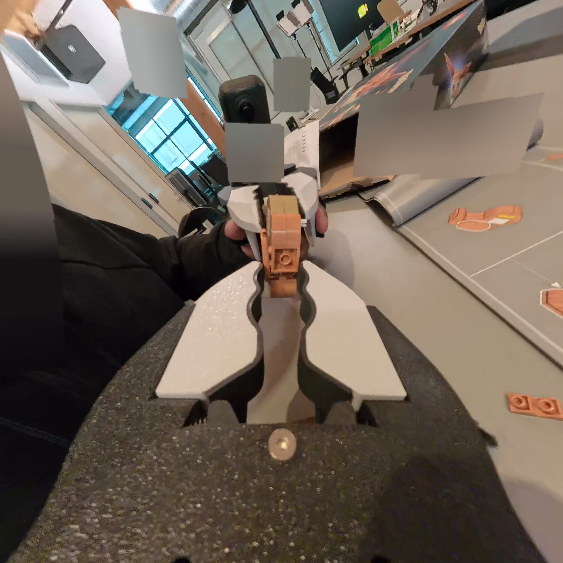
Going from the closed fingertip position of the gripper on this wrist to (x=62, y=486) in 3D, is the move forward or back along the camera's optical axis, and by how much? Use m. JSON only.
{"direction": "back", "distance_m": 0.098}

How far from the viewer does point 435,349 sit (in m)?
0.148

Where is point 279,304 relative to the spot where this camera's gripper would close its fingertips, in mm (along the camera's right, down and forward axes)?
(-2, 37, 141)

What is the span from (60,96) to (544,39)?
417.2 cm

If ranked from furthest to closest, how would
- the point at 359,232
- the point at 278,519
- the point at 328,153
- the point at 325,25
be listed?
the point at 325,25 > the point at 328,153 > the point at 359,232 > the point at 278,519

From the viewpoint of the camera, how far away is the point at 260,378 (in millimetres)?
76

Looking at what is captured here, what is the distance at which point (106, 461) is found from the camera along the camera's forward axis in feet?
0.164

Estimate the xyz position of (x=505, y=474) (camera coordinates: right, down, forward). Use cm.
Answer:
(9.4, 8.2, 10.0)

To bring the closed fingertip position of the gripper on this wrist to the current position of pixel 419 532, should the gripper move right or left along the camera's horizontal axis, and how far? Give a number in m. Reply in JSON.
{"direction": "right", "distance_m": 0.023}

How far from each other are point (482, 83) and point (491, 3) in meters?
2.286

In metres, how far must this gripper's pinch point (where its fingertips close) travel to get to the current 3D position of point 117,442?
0.108

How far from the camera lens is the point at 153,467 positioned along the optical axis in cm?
4.6

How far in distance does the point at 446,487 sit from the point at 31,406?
249 mm

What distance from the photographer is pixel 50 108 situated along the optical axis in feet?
8.117

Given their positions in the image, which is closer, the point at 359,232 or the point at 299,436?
the point at 299,436

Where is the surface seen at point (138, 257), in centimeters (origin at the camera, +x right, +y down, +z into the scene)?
(-21.3, -3.6, 35.2)

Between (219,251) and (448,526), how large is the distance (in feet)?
1.076

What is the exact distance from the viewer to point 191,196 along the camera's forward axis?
5.984ft

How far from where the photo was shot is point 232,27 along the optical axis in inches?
184.89

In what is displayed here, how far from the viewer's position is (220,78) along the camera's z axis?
483.4cm

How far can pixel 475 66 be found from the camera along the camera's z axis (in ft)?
1.235

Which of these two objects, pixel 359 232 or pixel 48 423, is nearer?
pixel 48 423

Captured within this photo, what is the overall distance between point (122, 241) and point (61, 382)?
0.713 feet

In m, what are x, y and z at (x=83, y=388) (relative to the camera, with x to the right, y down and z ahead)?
(-0.169, 0.091, 0.202)

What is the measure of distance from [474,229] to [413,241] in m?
0.042

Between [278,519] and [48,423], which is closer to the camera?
[278,519]

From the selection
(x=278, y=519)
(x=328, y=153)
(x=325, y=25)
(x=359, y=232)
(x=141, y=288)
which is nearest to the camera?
(x=278, y=519)
